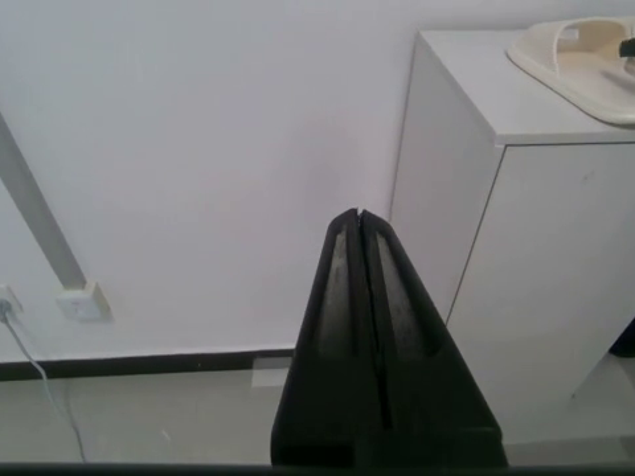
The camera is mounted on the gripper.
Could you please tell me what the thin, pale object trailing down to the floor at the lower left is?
It is a white cable.
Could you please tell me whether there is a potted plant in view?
No, there is no potted plant in view.
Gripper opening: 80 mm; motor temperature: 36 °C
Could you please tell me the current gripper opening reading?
80 mm
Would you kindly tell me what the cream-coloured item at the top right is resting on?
On top of the white cabinet.
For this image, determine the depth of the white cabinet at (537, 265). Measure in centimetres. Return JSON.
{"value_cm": 42.5}
